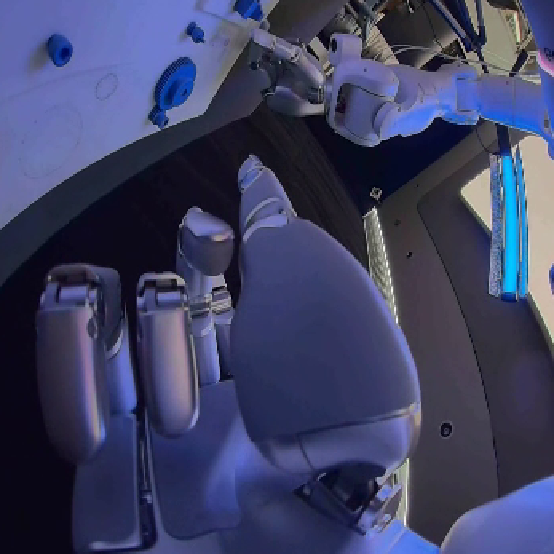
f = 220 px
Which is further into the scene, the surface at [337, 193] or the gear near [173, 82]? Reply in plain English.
The surface at [337, 193], I'd say.
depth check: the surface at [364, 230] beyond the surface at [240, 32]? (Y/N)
Y
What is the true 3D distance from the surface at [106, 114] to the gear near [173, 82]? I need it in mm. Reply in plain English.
Best guess: 83 mm.
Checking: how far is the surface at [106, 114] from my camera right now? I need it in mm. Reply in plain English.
It's 139 mm away.
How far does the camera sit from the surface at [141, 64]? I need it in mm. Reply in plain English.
Estimated at 133 mm.
